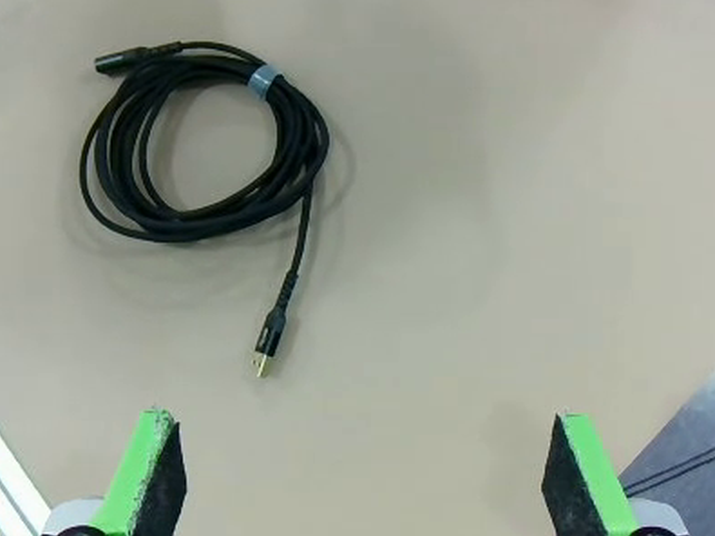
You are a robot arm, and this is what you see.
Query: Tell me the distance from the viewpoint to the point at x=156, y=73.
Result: 37.4 cm
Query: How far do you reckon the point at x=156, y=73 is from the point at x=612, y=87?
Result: 28.0 cm
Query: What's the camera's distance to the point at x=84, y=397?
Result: 34.8 cm
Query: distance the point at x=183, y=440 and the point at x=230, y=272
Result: 9.7 cm
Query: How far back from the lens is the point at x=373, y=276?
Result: 35.5 cm
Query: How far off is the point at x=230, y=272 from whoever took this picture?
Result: 35.9 cm
